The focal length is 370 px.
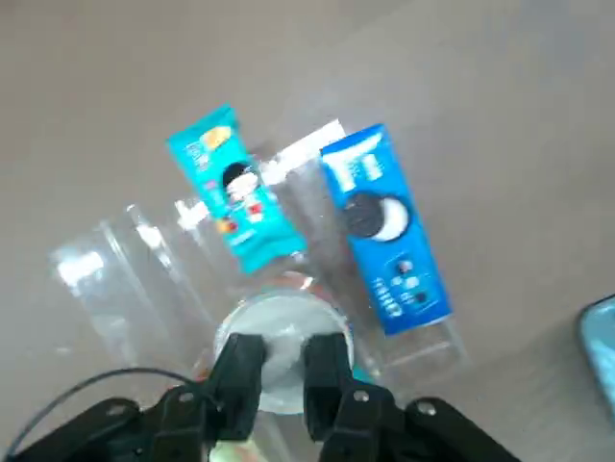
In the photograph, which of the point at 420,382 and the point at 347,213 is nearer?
the point at 347,213

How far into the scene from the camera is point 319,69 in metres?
0.385

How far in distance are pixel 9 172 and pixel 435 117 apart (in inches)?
18.55

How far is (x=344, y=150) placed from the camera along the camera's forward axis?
311 mm

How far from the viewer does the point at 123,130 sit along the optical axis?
1.316ft

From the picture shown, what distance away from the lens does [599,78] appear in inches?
14.65

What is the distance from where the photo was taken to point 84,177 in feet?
1.343

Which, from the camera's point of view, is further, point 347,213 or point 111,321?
point 111,321

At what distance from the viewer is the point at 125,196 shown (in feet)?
1.343

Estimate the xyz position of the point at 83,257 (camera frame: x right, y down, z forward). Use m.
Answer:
(-0.259, 0.026, 0.420)

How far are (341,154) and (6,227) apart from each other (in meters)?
0.393

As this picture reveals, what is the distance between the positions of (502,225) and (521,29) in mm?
198

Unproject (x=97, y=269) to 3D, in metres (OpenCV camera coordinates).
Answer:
(-0.242, 0.039, 0.420)

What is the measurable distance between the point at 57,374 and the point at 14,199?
0.210m

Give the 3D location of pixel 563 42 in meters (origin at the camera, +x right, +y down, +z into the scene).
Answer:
(0.254, -0.193, 0.370)

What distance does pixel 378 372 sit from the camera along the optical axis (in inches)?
16.41

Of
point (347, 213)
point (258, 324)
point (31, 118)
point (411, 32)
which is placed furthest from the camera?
point (31, 118)

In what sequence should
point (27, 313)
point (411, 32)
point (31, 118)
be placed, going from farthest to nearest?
1. point (27, 313)
2. point (31, 118)
3. point (411, 32)

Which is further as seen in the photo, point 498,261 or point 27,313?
point 27,313

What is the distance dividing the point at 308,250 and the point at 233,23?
25.0 centimetres

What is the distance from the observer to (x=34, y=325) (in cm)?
43.3

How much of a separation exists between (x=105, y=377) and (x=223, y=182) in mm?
316

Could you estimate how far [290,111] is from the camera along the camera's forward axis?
0.391 metres
